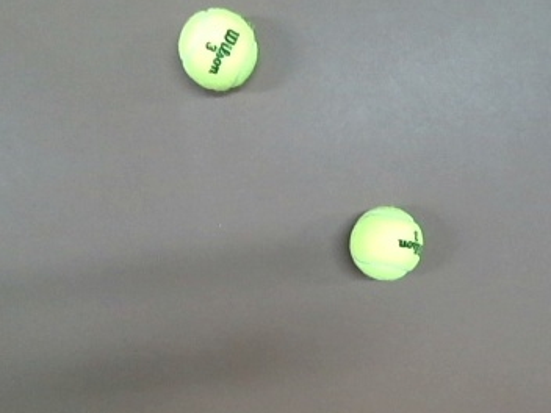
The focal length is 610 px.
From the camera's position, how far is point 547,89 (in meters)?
0.57

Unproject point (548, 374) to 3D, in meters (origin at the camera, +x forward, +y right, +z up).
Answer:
(0.590, 0.283, -0.173)

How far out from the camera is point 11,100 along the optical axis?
614mm

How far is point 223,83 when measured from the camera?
1.811 ft

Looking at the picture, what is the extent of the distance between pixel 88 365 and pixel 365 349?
28.7cm

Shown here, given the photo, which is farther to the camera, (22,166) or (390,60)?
(22,166)

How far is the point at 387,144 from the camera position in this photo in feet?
1.92

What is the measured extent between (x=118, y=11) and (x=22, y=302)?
30.1cm

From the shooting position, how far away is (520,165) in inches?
22.69

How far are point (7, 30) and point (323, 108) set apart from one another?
0.999ft

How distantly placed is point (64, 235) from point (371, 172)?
30.9 cm

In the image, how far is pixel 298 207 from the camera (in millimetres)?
599

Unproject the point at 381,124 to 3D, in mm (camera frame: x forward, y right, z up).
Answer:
(586, 102, 78)

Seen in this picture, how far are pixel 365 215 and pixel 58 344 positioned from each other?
1.119 ft

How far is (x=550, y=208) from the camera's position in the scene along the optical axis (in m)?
0.58

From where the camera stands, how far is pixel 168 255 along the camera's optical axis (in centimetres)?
61.3

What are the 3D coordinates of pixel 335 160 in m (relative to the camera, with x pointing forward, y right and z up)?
(0.592, 0.059, 0.044)

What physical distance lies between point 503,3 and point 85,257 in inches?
18.47

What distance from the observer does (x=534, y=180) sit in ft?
1.89
